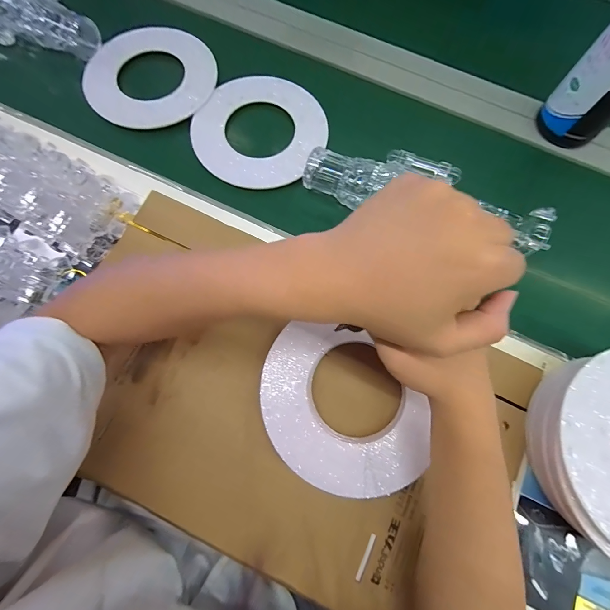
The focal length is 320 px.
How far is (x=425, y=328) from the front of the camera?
0.182 meters

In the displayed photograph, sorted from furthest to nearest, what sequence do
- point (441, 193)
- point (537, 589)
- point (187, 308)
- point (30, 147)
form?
point (30, 147)
point (537, 589)
point (187, 308)
point (441, 193)

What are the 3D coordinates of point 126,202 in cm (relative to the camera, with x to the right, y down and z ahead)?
(-22.5, -12.8, 40.4)

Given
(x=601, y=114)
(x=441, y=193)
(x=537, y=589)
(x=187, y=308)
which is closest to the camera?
(x=441, y=193)

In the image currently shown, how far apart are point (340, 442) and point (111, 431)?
0.242m

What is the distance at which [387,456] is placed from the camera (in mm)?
317

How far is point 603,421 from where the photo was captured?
0.298 m

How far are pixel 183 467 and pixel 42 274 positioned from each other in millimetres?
268

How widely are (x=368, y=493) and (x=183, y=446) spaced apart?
0.675 feet

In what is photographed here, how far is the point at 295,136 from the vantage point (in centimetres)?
45.8

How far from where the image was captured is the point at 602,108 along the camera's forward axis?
407mm

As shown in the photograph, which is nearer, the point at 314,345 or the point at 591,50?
the point at 314,345

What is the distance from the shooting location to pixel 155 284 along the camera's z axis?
0.795 ft

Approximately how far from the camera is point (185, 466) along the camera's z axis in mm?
359

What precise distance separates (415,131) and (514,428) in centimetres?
70.4

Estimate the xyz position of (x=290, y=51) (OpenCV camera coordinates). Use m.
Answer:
(-0.030, -0.516, 0.654)

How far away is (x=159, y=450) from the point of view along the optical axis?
35.4 cm

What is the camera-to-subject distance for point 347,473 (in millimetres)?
313

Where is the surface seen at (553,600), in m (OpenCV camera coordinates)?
(0.251, 0.298, 0.324)

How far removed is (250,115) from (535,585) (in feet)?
2.162

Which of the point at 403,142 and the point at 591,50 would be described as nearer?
the point at 591,50

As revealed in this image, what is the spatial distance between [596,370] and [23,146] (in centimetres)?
64.2
